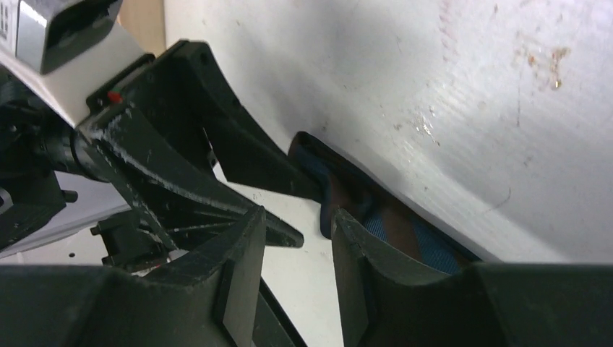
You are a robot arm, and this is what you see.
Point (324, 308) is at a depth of 30.4 centimetres.
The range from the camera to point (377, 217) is 20.1 centimetres.
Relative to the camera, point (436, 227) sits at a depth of 17.9 centimetres.
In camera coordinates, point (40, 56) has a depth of 12.3 centimetres.
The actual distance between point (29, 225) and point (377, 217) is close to 24.8 centimetres.
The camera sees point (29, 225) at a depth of 22.6 centimetres.
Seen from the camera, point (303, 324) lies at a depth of 35.0 centimetres.
